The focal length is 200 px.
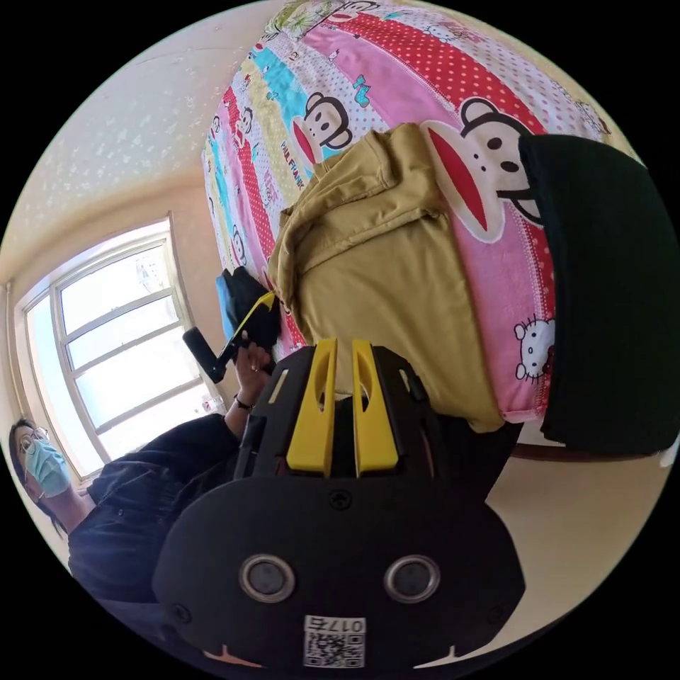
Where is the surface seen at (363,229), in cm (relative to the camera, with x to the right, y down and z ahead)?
(3.5, -18.0, 27.3)

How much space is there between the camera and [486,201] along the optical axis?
156mm

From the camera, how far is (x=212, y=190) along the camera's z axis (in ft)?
2.401

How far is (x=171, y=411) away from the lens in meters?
1.163

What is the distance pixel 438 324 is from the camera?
257 mm

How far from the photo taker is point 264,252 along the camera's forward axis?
1.822ft

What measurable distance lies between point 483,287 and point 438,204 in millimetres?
117

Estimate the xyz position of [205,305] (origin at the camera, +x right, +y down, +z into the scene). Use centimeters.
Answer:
(-94.4, -29.2, 118.8)

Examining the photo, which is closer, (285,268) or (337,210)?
(337,210)

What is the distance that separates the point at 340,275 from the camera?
36.0 cm

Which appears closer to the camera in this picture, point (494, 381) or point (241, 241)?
point (494, 381)

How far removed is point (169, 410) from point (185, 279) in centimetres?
99.2

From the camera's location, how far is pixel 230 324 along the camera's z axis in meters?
0.601

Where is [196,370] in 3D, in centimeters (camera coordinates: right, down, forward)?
(-113.8, 18.3, 132.4)

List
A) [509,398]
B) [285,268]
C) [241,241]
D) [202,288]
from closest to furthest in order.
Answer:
1. [509,398]
2. [285,268]
3. [241,241]
4. [202,288]

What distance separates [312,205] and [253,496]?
14.53 inches

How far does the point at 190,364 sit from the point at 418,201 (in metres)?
1.706

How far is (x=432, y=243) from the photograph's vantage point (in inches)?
8.87

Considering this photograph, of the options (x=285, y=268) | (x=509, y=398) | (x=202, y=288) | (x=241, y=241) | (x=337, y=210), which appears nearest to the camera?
(x=509, y=398)

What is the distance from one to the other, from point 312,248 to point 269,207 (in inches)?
10.01

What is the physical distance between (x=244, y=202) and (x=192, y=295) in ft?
2.986

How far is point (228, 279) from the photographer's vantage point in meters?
0.659
